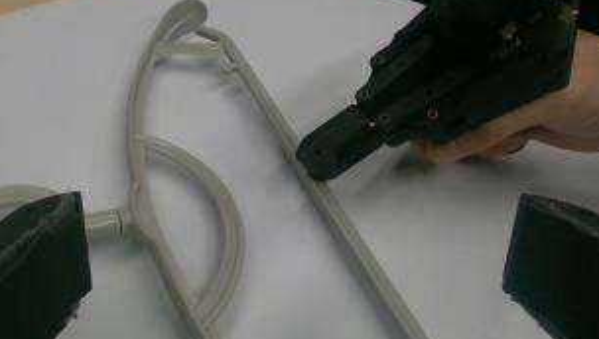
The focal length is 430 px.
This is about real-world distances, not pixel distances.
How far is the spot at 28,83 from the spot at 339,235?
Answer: Approx. 224 millimetres.
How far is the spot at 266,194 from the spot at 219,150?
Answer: Approx. 43 millimetres.
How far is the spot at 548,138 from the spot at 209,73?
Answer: Approx. 223 millimetres.
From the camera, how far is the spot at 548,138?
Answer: Approx. 255 millimetres.
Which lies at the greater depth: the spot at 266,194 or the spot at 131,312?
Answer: The spot at 266,194.
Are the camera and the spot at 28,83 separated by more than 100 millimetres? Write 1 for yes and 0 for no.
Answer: 1
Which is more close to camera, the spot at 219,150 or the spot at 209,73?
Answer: The spot at 219,150.
